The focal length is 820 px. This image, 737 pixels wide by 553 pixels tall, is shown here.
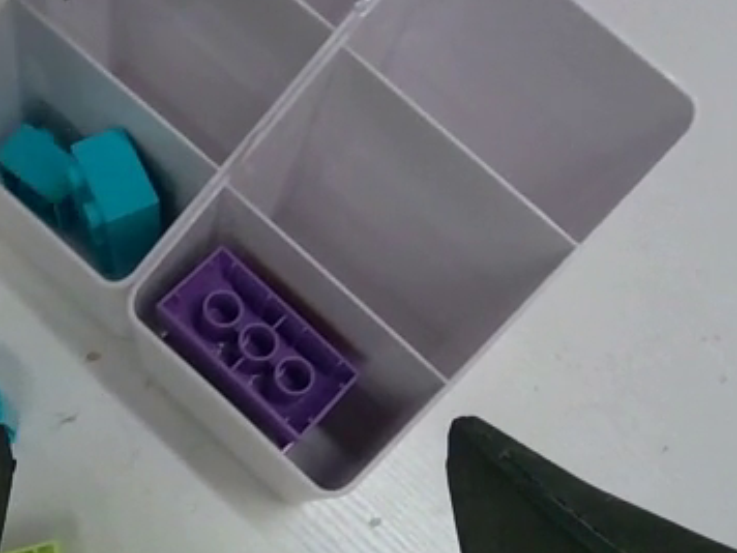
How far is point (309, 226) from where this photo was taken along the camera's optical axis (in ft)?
1.15

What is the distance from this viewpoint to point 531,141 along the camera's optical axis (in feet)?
0.99

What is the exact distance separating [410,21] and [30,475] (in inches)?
8.52

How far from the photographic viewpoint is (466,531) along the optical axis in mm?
137

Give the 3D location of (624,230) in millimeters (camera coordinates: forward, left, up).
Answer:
(391, -114, 20)

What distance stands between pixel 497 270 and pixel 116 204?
0.13m

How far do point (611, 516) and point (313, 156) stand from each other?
0.23 m

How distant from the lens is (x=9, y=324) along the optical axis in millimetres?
311

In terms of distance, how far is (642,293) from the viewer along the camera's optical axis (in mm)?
383

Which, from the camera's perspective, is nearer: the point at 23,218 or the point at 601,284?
the point at 23,218

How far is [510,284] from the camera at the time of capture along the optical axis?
0.28m

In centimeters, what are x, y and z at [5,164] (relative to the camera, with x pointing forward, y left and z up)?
(29.5, 13.6, 4.2)

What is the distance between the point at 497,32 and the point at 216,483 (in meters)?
0.19

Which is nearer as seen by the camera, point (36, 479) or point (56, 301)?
point (36, 479)

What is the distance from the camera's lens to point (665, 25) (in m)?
0.43

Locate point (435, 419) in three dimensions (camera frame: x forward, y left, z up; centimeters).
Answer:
(34.1, -2.7, -5.9)

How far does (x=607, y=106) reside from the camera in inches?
10.56

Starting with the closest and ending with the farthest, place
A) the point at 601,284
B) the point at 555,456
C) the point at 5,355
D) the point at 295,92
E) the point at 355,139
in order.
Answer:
1. the point at 295,92
2. the point at 355,139
3. the point at 5,355
4. the point at 555,456
5. the point at 601,284

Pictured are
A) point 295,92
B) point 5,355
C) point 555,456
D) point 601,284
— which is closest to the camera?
point 295,92

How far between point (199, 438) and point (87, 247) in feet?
0.28

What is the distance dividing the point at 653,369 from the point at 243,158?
0.21m

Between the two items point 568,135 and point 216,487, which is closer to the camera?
point 568,135

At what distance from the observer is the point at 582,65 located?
0.26m
